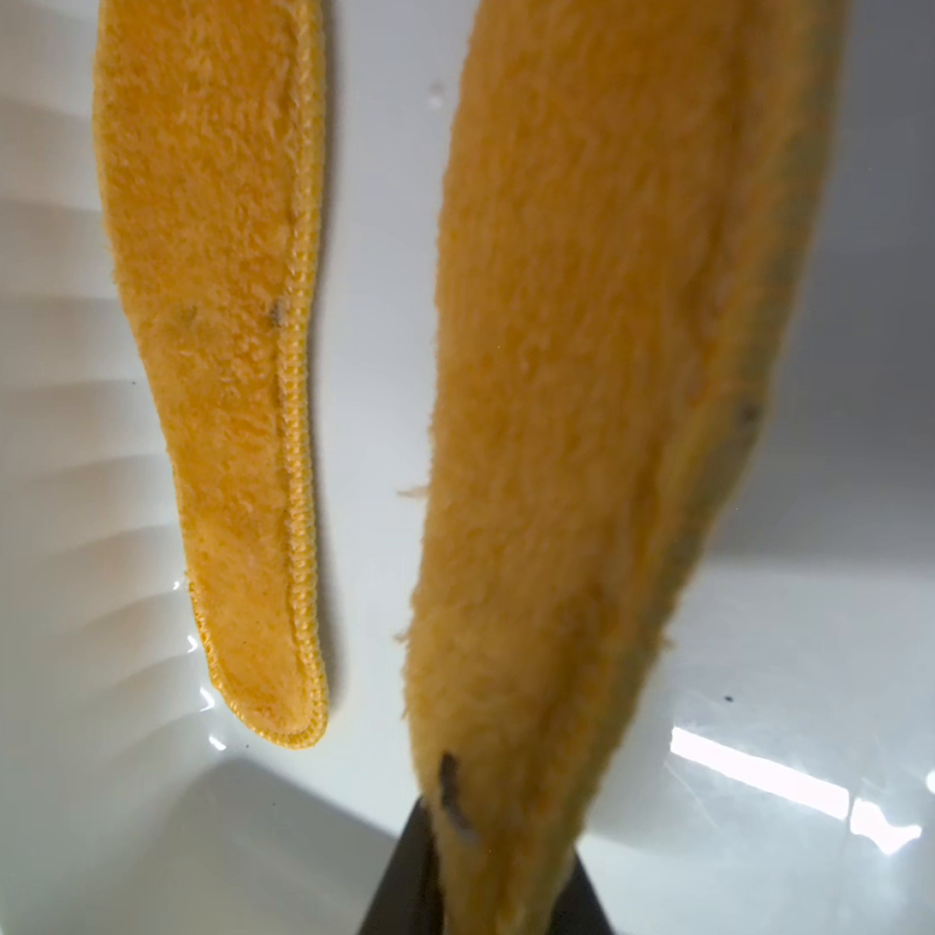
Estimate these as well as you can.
Looking through the wrist camera, the vertical separation between the gripper's forward line and the fuzzy orange foot-shaped insole at (209,74) is 11.0 cm up.
